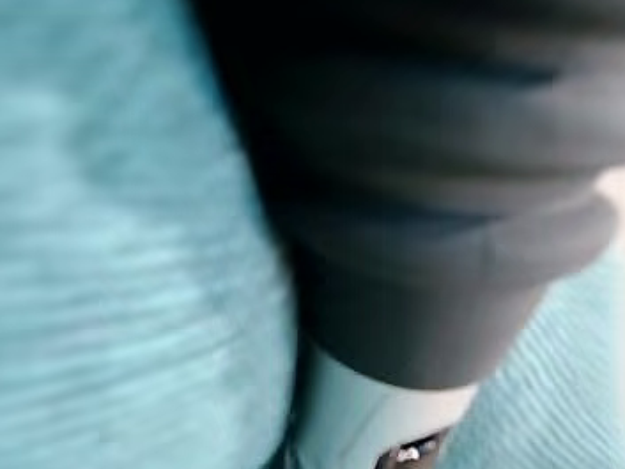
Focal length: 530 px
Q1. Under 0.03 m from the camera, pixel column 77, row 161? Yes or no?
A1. No

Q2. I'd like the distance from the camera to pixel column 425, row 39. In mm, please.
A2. 90 mm

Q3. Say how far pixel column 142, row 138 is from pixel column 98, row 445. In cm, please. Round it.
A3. 5 cm

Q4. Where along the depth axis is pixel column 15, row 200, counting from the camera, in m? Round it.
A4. 0.07 m

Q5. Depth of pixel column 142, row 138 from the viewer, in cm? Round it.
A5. 9 cm

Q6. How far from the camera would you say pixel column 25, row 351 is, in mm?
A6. 69 mm

